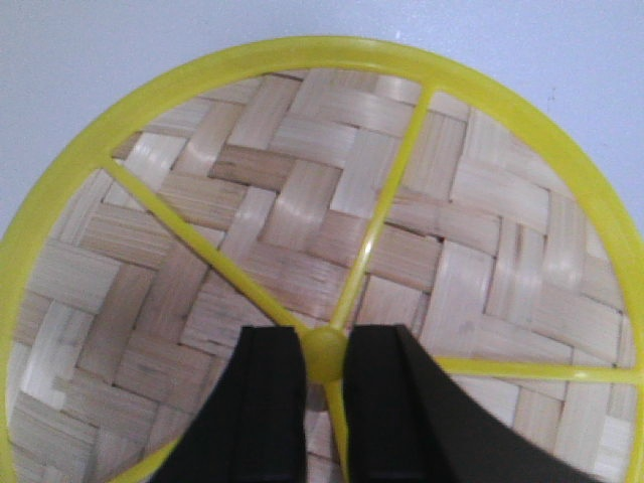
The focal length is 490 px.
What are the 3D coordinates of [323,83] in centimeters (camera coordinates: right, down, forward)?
(0.2, -5.0, 17.1)

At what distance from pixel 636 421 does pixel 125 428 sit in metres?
0.145

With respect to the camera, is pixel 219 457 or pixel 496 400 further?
pixel 496 400

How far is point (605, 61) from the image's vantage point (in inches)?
12.52

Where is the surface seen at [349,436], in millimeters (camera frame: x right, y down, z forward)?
(5, 37, 88)

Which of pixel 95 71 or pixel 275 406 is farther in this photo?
pixel 95 71

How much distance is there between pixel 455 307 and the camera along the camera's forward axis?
0.143 metres

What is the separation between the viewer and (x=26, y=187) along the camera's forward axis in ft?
1.019

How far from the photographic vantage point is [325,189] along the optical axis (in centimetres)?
15.3

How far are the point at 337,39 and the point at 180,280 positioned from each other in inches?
3.83

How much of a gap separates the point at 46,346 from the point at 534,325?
5.64 inches

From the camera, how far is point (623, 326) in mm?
152

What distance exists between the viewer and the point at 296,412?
0.086 meters

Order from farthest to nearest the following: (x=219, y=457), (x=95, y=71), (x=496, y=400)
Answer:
(x=95, y=71)
(x=496, y=400)
(x=219, y=457)

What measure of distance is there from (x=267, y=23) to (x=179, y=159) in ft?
0.669

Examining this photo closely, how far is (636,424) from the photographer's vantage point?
0.144 m

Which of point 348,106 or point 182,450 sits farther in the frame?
point 348,106

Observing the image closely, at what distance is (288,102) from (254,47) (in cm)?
2.4

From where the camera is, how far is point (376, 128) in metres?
0.163

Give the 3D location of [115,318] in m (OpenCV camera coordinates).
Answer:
(-0.059, 0.026, 0.145)

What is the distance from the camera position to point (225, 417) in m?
0.083

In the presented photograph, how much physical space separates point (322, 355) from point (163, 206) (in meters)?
0.070

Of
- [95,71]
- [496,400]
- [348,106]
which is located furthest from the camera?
[95,71]
